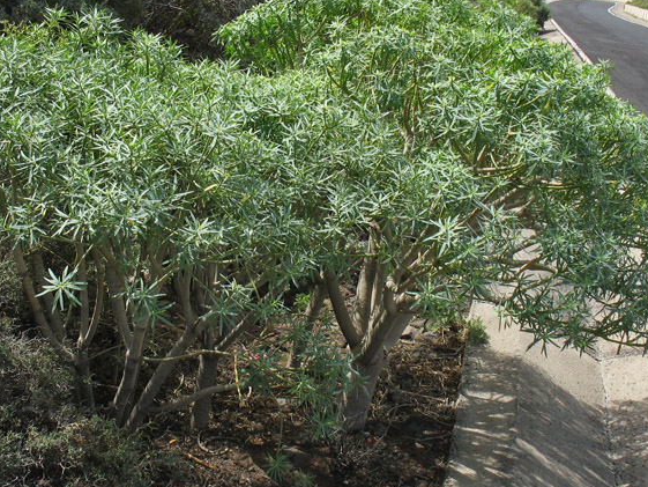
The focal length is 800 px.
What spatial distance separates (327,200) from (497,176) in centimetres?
81

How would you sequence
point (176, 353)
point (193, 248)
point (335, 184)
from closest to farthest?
point (193, 248), point (335, 184), point (176, 353)

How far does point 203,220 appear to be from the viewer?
2821mm

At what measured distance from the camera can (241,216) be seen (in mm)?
2842

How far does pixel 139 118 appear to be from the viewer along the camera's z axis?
2.89m

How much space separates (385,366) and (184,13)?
4658 millimetres

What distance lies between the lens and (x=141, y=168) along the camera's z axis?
277cm

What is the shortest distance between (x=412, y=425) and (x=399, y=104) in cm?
229

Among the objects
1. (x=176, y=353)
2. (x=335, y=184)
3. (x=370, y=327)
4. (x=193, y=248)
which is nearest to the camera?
(x=193, y=248)

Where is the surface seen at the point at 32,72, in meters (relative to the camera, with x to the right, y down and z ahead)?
(-1.19, -0.70, 3.21)

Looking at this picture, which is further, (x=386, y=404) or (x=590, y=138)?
(x=386, y=404)

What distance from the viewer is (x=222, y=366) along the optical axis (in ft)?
16.8

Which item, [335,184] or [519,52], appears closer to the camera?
[335,184]

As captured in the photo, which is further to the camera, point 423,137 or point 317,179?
point 423,137

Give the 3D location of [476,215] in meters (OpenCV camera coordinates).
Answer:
(0.74, -0.13, 3.97)

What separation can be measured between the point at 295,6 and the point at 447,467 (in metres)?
2.85

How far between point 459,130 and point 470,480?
2.09m

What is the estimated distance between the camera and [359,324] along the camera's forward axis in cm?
501

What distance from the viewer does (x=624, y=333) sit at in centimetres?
338

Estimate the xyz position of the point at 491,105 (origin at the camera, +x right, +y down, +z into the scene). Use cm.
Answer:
(70, -58, 344)

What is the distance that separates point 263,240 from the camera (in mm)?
2848

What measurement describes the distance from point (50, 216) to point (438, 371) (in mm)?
3516

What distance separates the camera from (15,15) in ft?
20.2
